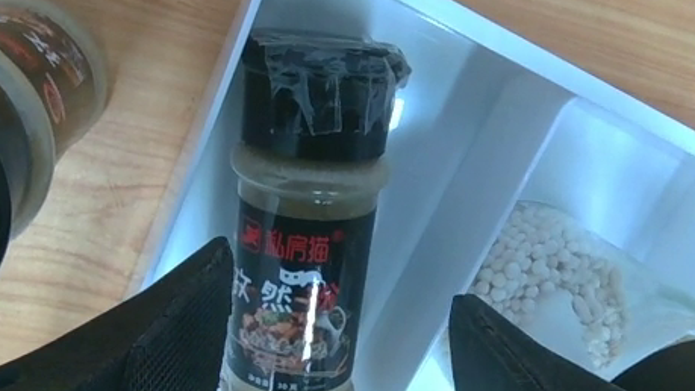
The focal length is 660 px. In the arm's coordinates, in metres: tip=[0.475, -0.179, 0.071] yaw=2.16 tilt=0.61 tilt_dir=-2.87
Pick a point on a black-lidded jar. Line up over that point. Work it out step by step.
Black-lidded jar: at (320, 78)
Spot straight below the gripper: (328, 278)
Error right in the picture ≈ -0.003 m
Error up in the picture ≈ 0.049 m
Picture right, in the arm's axes = (cos(yaw), sin(yaw)) = (cos(2.16), sin(2.16)) = (-0.556, 0.831)
Picture up, in the arm's axes = (-sin(yaw), cos(yaw)) = (-0.831, -0.556)
Move = error right × picture right + error up × picture up = -0.003 × (-0.556, 0.831) + 0.049 × (-0.831, -0.556) = (-0.039, -0.030) m
New position = tip + move = (0.475, -0.179) + (-0.039, -0.030) = (0.436, -0.209) m
Length of the move = √((-0.039)² + (-0.030)²) = 0.049 m
Already lined up (within 0.02 m)? 0.049 ≥ 0.02, so no
